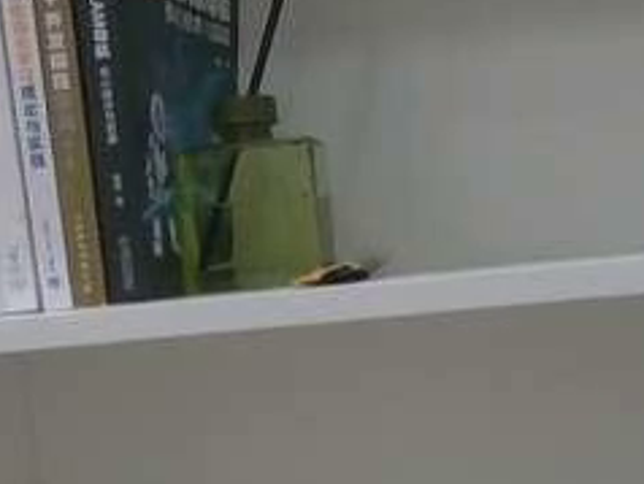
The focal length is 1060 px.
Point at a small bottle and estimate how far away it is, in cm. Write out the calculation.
Pixel: (253, 193)
Edge pixels: (178, 197), (324, 186)
Size in the image = √((324 - 178)² + (197 - 186)²) = 146 px
Physical size ≈ 9.1 cm
Depth = focal length · physical size / size in the image = 1060 · 9.1 / 146 = 66.1 cm
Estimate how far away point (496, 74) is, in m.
0.750
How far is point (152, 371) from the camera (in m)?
0.798
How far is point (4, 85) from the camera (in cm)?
59.0
